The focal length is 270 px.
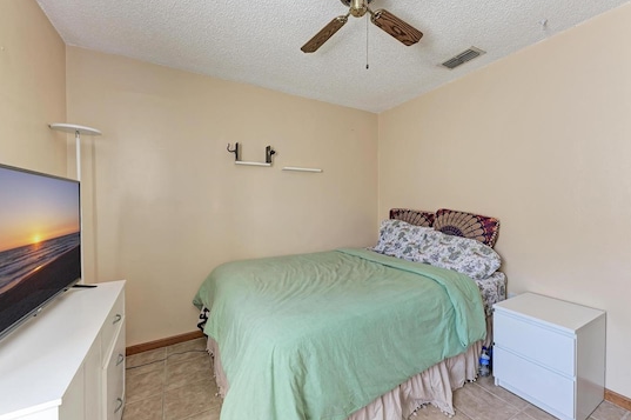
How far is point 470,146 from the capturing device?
2559 mm

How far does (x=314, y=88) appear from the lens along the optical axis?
2.93 metres

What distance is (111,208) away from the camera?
229cm

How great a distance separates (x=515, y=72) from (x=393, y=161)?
5.07 feet

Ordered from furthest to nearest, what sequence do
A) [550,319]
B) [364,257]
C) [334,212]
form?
[334,212] → [364,257] → [550,319]

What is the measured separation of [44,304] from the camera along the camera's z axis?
4.14 feet

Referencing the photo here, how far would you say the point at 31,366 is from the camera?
911 mm

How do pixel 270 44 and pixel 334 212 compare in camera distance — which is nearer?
pixel 270 44

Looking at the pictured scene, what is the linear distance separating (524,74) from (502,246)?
1430mm

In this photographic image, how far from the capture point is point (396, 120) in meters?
3.42

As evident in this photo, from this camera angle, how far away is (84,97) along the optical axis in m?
2.18

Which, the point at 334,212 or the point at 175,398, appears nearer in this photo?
the point at 175,398

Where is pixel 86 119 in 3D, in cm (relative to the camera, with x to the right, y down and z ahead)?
(-183, -73, 219)

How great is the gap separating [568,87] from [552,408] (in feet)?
7.01

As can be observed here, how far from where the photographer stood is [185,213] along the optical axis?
256 cm

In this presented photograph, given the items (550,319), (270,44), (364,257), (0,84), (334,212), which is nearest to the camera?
(0,84)

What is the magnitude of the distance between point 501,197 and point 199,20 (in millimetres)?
2738

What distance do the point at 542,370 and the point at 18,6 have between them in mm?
3709

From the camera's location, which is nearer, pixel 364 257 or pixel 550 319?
pixel 550 319

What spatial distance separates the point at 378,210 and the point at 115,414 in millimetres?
3196

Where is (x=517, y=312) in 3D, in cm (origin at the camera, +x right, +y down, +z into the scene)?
(135, 68, 180)

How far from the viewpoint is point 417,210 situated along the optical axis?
3.15 meters

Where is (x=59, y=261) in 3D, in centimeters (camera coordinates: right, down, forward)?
(-130, 26, 141)
